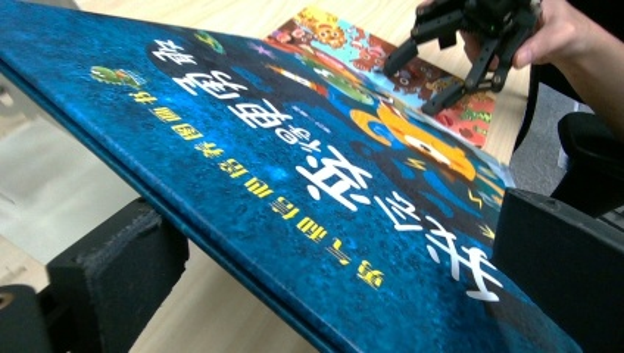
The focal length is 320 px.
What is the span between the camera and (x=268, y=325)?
225 mm

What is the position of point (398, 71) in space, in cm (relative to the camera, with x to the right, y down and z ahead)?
(9.4, -11.5, 34.7)

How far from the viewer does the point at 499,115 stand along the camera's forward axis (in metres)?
0.399

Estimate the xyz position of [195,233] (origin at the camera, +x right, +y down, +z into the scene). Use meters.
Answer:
(-0.025, 0.012, 0.068)

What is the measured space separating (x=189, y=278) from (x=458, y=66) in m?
0.411

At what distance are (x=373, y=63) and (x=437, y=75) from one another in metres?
0.078

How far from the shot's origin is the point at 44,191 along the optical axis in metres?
0.242

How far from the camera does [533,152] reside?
4.553 ft

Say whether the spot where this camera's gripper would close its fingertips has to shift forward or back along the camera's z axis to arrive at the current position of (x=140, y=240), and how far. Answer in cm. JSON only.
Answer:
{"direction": "back", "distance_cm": 4.9}

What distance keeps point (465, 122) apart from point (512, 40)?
84 mm

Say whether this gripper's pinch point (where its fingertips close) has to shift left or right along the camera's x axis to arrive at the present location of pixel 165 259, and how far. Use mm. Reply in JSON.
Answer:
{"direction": "left", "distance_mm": 44}

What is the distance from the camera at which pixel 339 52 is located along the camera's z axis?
14.15 inches

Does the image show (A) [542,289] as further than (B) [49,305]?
Yes

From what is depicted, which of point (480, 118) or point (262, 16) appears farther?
point (262, 16)

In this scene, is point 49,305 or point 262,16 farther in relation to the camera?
point 262,16

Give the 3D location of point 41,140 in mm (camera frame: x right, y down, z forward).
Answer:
(-225, -30, 264)

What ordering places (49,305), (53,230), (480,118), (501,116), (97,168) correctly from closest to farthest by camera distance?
1. (49,305)
2. (53,230)
3. (97,168)
4. (480,118)
5. (501,116)

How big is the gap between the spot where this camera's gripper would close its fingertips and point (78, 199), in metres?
0.230

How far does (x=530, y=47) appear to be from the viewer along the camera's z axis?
10.92 inches

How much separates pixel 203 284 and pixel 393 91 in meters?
0.257

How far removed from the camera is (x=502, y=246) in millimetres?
86

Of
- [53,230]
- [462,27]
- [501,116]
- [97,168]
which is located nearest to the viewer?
[53,230]

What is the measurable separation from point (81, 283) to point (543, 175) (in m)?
1.616

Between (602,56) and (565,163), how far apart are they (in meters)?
1.335

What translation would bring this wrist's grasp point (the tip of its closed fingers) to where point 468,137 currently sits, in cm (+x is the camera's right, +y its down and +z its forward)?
(14.7, -4.7, 20.4)

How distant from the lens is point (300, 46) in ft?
1.148

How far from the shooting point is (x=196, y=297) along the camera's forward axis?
0.740ft
